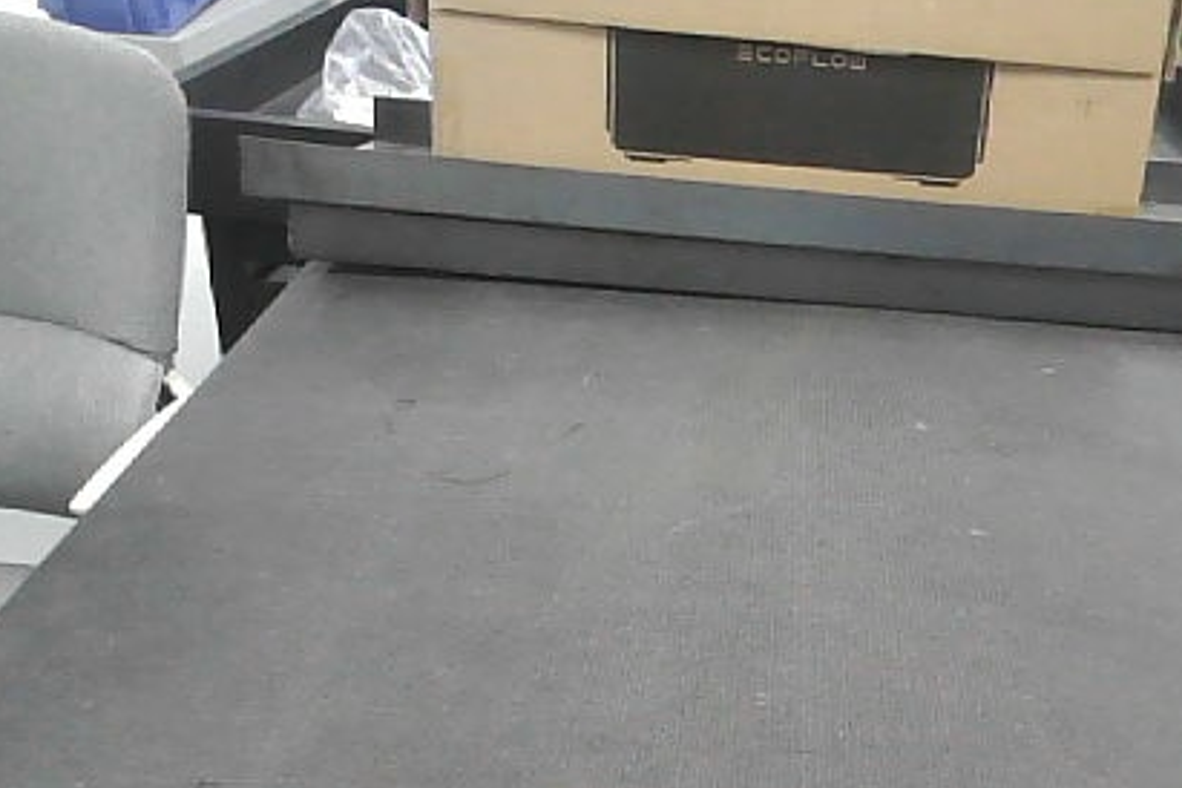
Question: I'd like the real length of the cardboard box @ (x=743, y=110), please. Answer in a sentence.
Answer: The estimated length of the cardboard box @ (x=743, y=110) is 17.8in.

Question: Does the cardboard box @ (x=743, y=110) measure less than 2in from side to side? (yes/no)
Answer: No

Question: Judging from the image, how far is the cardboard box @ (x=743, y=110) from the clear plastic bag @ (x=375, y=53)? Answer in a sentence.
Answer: The vector from the cardboard box @ (x=743, y=110) to the clear plastic bag @ (x=375, y=53) has a length of 25.3in.

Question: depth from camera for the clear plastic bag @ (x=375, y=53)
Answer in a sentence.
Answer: The camera sees the clear plastic bag @ (x=375, y=53) at a depth of 54.4in.

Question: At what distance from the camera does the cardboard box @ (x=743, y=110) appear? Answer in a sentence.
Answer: Judging by eye, the cardboard box @ (x=743, y=110) is 35.2in from the camera.

